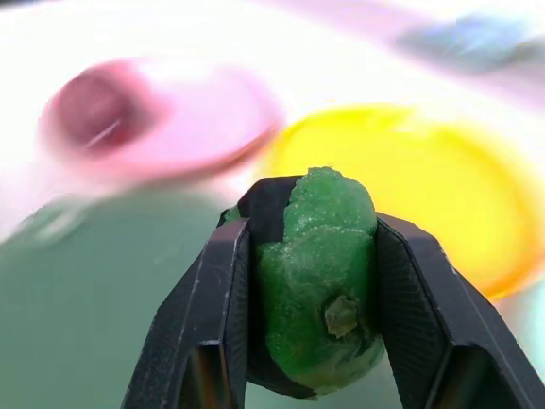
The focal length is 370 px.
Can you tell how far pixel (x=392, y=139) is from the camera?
Roughly 31.7 centimeters.
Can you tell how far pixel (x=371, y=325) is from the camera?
Roughly 8.0 centimeters.
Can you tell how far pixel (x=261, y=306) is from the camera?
Roughly 7.9 centimeters.
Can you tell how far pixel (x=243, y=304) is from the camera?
Roughly 7.0 centimeters.
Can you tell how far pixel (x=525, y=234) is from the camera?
Roughly 23.4 centimeters.
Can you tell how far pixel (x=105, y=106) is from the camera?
Roughly 31.2 centimeters.
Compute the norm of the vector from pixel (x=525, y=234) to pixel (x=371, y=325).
Roughly 20.8 centimeters.
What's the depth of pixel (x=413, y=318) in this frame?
Roughly 6.5 centimeters.
